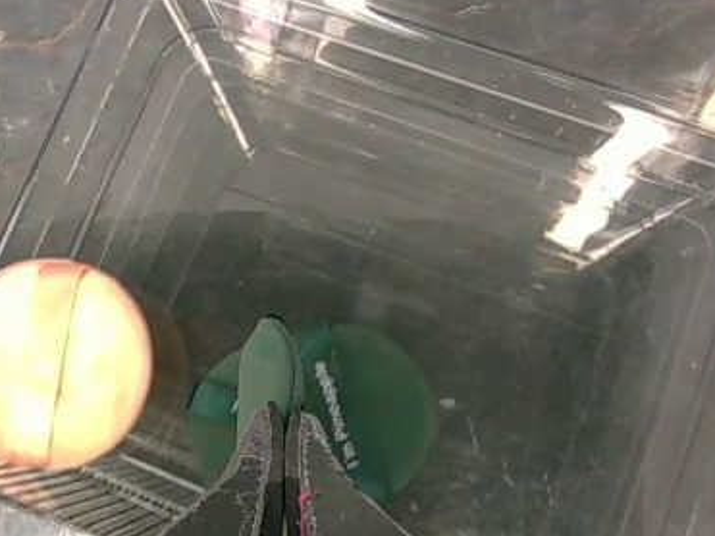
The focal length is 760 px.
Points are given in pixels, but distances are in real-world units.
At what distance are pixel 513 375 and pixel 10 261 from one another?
21.1 centimetres

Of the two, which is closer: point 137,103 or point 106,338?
point 106,338

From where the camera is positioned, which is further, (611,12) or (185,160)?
(185,160)

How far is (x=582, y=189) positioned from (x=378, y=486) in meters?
0.183

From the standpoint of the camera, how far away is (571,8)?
216 millimetres

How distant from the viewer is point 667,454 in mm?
326

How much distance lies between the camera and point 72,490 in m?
0.201

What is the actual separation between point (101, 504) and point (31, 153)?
0.108 meters

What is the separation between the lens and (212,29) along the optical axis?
28.1cm

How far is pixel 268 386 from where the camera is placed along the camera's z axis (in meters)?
0.159

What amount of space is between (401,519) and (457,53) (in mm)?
192

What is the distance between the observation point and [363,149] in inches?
13.58

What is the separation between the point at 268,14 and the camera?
26.9 centimetres

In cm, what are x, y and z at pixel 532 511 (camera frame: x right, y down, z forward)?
(7.5, 10.5, 32.3)

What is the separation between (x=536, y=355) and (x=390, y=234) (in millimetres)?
84

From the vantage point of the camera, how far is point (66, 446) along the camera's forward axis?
0.199m

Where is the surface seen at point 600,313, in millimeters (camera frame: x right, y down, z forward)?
(105, 20, 337)

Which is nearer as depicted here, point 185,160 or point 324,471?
point 324,471

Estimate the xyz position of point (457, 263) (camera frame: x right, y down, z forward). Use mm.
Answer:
(44, -2, 342)

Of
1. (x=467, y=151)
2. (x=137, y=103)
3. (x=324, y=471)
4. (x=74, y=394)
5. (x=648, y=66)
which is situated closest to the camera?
(x=324, y=471)

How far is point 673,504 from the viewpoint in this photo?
1.059 ft

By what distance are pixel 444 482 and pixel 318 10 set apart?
0.198 metres

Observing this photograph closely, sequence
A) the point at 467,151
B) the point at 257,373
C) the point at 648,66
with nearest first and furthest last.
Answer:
1. the point at 257,373
2. the point at 648,66
3. the point at 467,151
